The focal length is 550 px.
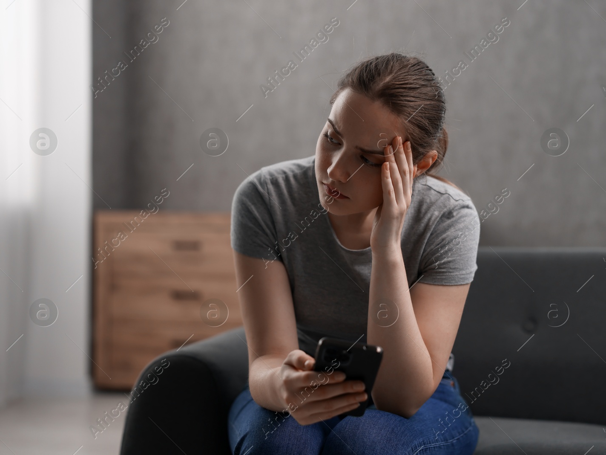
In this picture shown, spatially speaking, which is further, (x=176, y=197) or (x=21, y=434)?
(x=176, y=197)

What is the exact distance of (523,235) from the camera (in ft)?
8.69

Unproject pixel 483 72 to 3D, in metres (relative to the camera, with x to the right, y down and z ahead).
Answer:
(0.86, -0.74, 2.66)

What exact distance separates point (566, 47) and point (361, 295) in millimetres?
2106

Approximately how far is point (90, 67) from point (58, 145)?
1.29 ft

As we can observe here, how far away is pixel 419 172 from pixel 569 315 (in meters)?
0.53

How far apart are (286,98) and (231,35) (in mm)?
451

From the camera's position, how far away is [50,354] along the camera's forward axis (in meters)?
2.55

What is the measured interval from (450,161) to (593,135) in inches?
25.9

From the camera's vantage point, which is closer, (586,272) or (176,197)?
(586,272)

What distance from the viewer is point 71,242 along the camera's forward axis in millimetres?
2528

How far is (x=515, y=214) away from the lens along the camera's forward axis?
2.64 m

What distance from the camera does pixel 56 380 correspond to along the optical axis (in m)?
2.56

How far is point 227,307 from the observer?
7.84ft

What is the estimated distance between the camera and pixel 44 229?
253 cm

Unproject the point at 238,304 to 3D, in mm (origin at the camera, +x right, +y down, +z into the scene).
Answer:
(-276, 331, 2379)

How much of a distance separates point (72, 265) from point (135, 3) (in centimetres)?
142

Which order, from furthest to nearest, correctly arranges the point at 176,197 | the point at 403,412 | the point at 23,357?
1. the point at 176,197
2. the point at 23,357
3. the point at 403,412

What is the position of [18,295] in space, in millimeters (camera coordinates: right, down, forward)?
(-1241, 298, 2414)

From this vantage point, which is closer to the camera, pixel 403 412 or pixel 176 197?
pixel 403 412

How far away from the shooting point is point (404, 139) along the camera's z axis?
3.33 feet

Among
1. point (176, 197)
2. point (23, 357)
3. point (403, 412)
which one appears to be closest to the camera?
point (403, 412)

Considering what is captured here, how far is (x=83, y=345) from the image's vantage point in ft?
8.40
